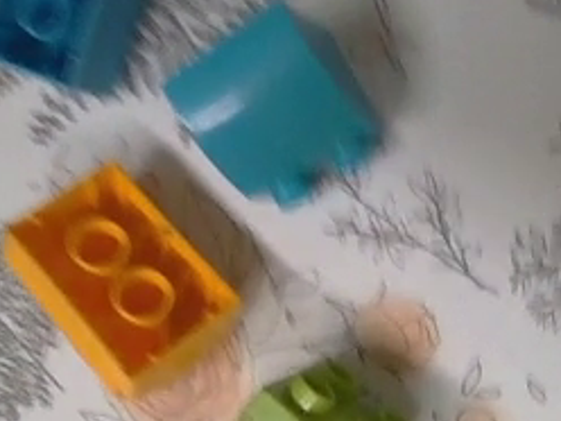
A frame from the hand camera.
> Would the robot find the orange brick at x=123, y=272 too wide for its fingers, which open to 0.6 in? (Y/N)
Y
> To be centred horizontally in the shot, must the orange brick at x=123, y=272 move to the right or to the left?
right
